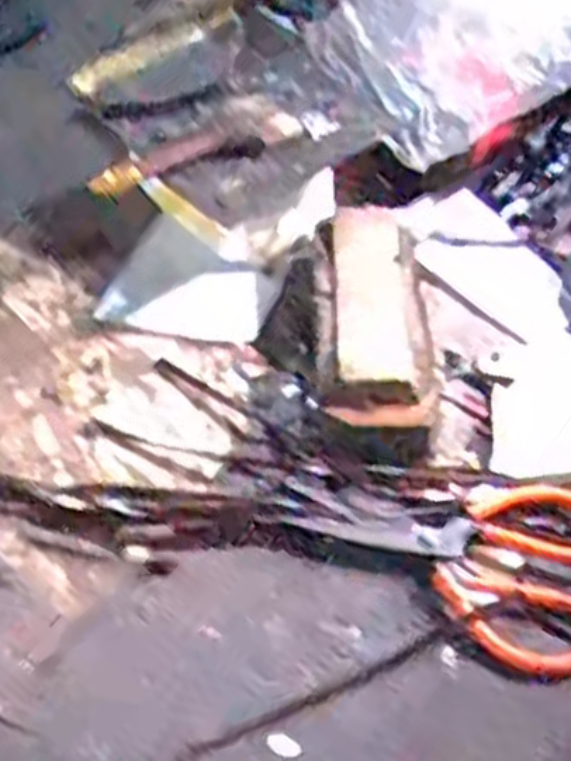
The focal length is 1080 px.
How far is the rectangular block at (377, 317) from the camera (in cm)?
80.2
